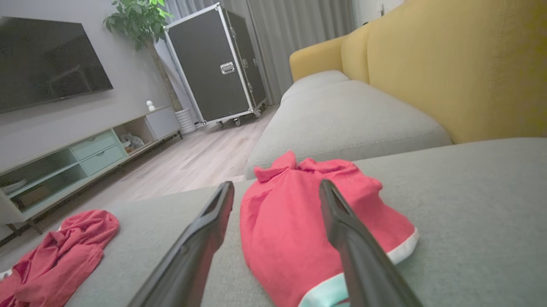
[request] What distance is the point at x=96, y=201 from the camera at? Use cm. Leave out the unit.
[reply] 169.7
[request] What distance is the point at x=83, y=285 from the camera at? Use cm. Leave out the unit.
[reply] 27.0
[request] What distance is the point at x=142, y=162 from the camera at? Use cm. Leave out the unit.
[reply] 244.7
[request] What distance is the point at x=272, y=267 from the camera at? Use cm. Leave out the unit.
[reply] 17.3
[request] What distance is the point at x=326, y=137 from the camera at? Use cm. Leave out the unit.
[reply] 58.6
